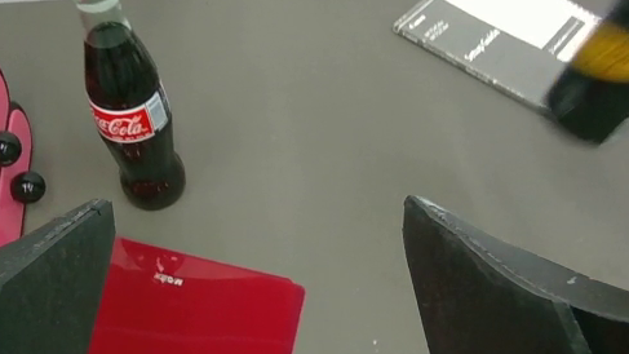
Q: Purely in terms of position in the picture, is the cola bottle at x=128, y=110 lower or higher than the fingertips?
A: Higher
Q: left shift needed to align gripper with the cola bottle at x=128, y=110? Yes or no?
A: Yes
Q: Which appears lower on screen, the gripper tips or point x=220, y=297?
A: Point x=220, y=297
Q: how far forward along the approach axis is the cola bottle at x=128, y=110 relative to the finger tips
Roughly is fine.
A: 7 inches
